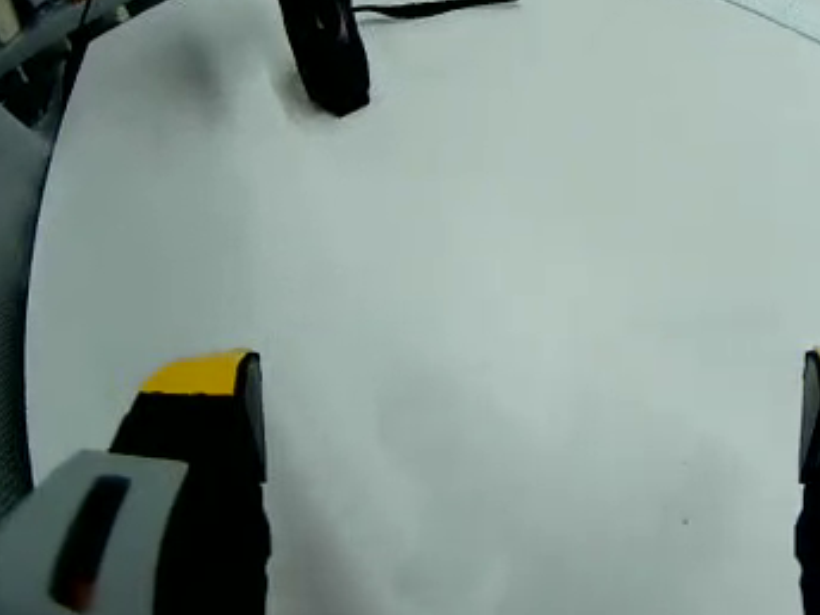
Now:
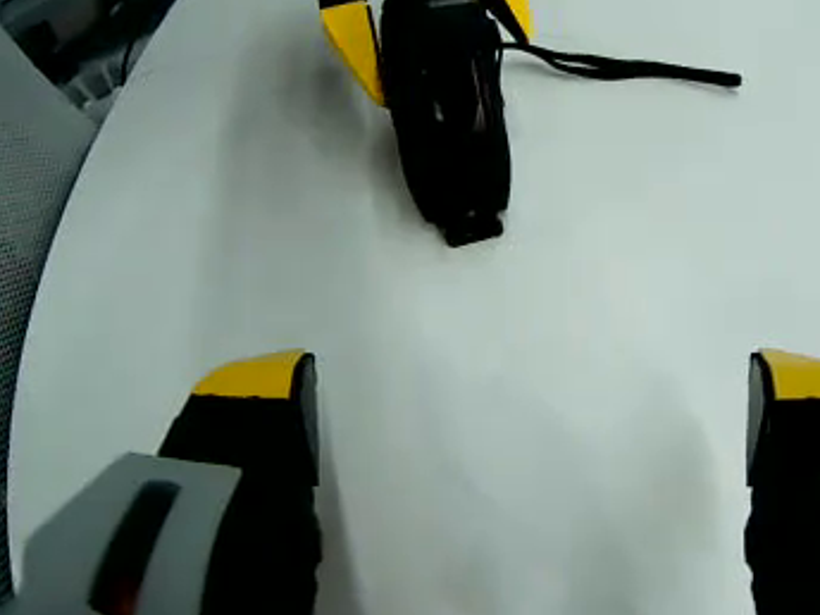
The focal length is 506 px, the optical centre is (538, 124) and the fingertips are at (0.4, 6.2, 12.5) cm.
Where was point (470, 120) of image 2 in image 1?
[336, 32]
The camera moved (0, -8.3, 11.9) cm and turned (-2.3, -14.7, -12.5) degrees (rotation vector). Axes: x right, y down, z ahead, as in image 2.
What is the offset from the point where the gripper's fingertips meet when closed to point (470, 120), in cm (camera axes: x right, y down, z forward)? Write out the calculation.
In image 1: (336, 32)
Lens distortion: too large to triangulate
Depth ≈ 18.8 cm
Right of the camera = (x - centre x) * depth / focal length = (470 - 538) * 18.8 / 506 = -2.5 cm
Down from the camera = (y - centre y) * depth / focal length = (120 - 124) * 18.8 / 506 = -0.1 cm
From the fingertips = (right, down, depth) - fingertips = (-2.5, -0.1, 18.8) - (0.4, 6.2, 12.5) = (-2.9, -6.3, 6.3) cm
Would closing now pinch that exact spot? no
